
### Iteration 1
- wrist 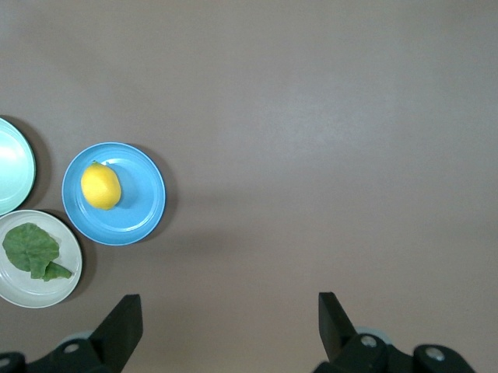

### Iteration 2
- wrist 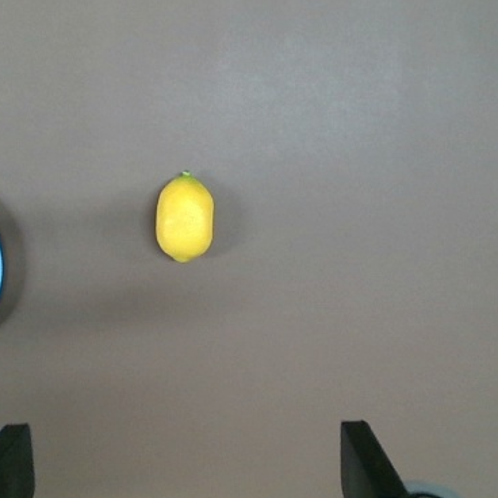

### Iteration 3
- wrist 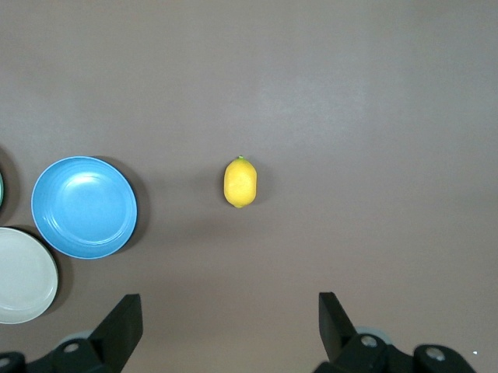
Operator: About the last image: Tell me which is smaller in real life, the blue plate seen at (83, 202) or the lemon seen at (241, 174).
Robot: the lemon
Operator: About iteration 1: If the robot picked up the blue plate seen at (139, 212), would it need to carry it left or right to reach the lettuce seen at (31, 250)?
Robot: left
